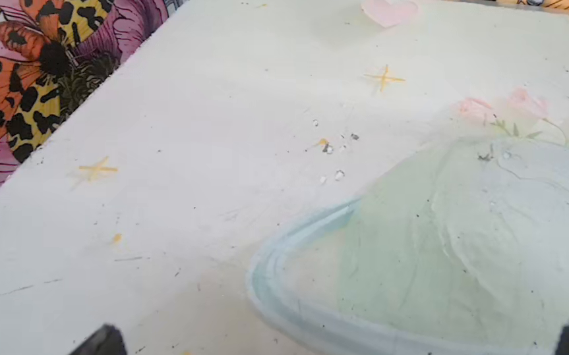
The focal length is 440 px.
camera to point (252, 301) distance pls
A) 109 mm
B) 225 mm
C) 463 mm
B) 225 mm
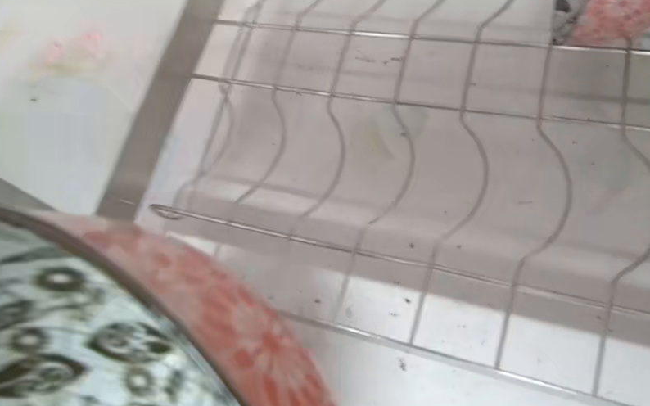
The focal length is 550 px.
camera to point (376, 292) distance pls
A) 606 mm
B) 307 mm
B) 307 mm
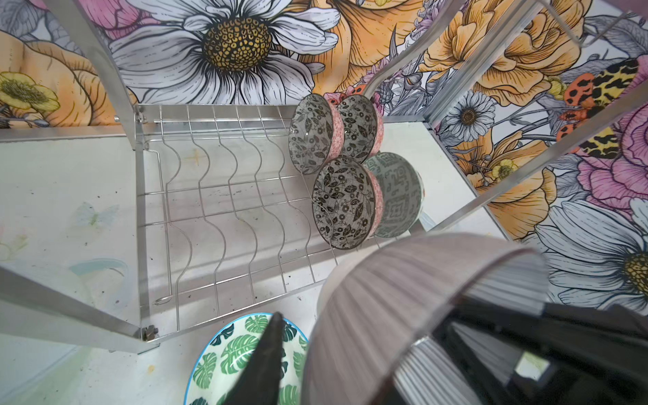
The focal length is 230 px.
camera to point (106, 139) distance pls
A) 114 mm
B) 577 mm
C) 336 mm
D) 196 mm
C) 336 mm
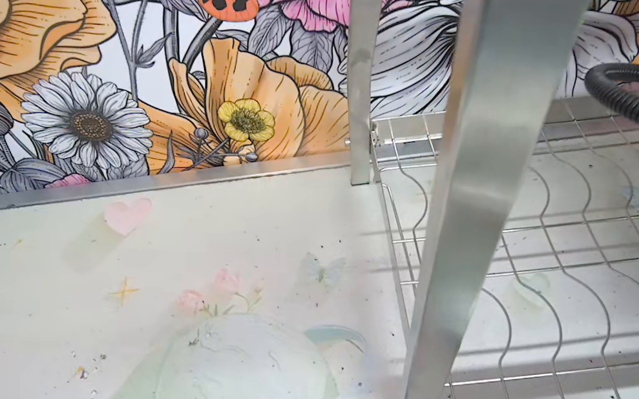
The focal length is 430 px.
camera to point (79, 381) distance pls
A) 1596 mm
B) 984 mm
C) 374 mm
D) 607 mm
C) 374 mm
